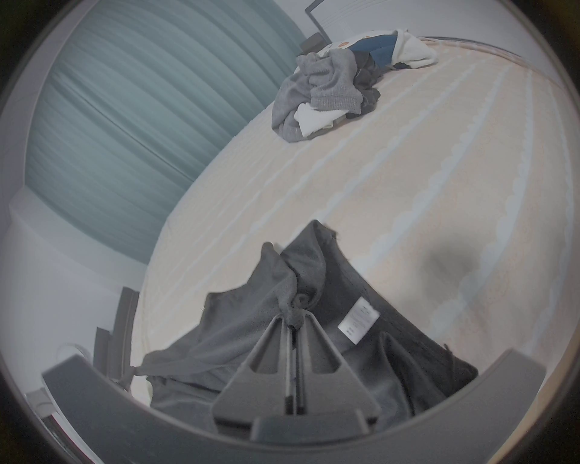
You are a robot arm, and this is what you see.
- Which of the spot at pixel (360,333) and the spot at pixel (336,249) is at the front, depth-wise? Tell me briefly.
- The spot at pixel (360,333).
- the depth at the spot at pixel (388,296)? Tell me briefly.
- The depth is 4.2 in.
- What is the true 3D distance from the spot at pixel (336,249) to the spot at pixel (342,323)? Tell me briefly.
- Roughly 2.6 in.
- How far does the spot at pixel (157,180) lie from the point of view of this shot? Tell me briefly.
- About 48.4 in.
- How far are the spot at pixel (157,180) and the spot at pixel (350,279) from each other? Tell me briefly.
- Somewhere around 72.9 in.
